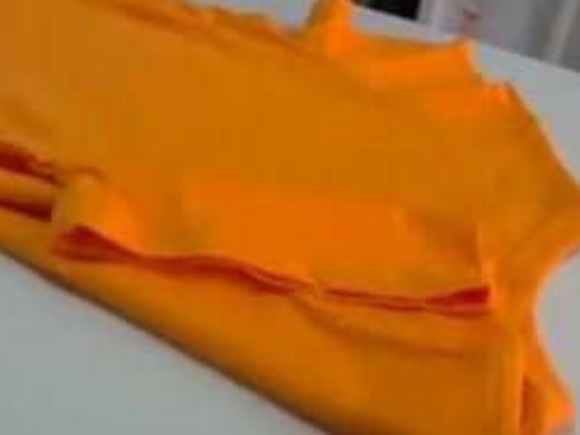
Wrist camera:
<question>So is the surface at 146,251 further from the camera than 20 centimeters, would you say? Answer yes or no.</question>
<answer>yes</answer>
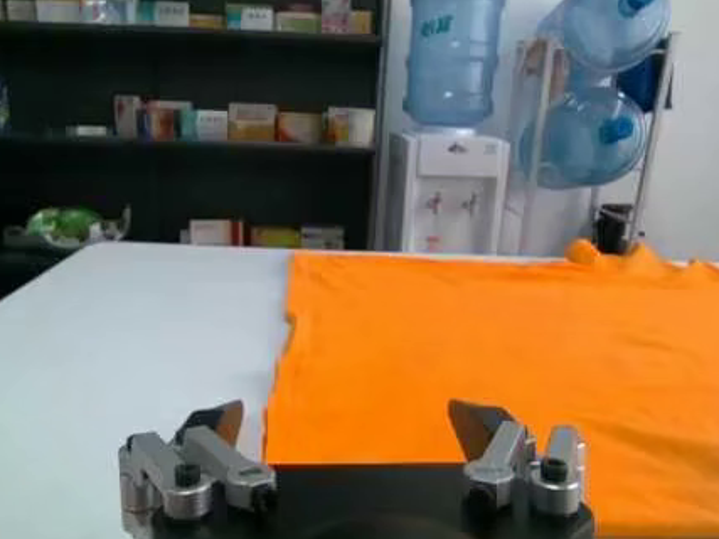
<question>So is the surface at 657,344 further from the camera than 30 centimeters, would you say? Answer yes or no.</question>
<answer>yes</answer>
